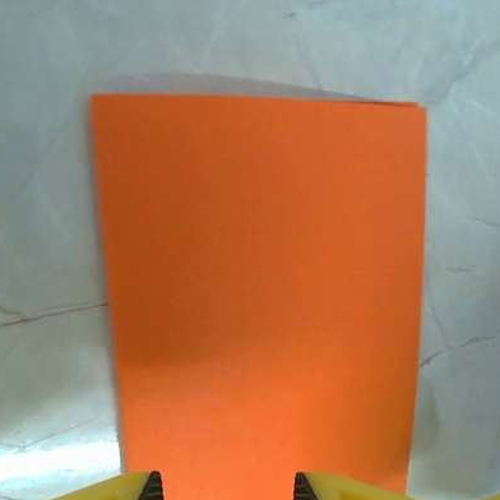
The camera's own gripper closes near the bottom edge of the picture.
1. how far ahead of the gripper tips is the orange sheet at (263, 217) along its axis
approximately 5.4 cm
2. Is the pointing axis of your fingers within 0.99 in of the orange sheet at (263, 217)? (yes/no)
no
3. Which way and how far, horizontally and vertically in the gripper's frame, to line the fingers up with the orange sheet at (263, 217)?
right: 0.9 cm; up: 3.8 cm
